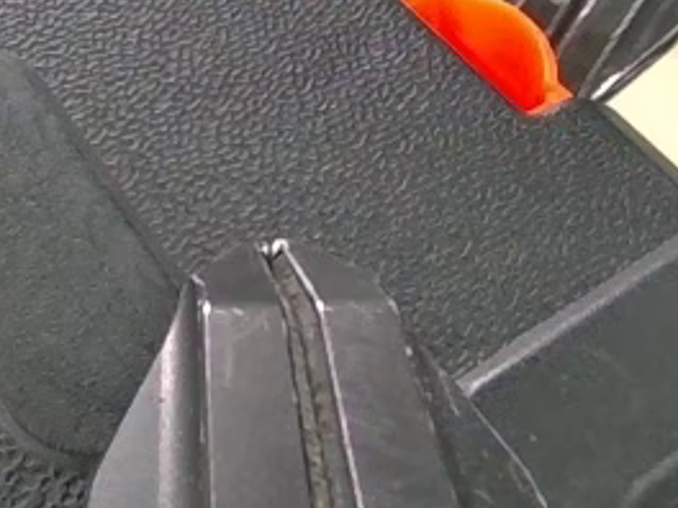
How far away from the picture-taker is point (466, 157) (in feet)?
0.423

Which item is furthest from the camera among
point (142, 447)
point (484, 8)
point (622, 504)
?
point (484, 8)

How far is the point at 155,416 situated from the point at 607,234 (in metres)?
0.072

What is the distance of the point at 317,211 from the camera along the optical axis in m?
0.122

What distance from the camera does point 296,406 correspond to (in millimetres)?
68

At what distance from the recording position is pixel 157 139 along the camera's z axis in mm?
126

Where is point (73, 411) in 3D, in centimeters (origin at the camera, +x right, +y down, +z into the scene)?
(-2.8, 1.7, 10.4)

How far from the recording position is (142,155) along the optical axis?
0.124 metres

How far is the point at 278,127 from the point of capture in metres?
0.129

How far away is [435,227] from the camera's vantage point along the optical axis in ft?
0.404

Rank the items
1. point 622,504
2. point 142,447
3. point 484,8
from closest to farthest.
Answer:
point 142,447 → point 622,504 → point 484,8

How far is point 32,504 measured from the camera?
99 millimetres

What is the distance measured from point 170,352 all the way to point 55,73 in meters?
0.065

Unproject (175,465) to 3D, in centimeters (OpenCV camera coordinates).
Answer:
(-1.1, 1.4, 6.5)

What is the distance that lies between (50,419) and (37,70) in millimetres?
51

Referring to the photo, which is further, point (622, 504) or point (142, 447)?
point (622, 504)

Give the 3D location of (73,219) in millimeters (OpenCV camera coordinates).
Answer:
(-31, -4, 117)

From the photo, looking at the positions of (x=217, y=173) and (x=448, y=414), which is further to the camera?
(x=217, y=173)

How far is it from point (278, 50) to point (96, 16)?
2.6cm

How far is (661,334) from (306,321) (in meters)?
0.056

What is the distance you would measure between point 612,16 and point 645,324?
5.5 centimetres

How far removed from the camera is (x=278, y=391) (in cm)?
6.9
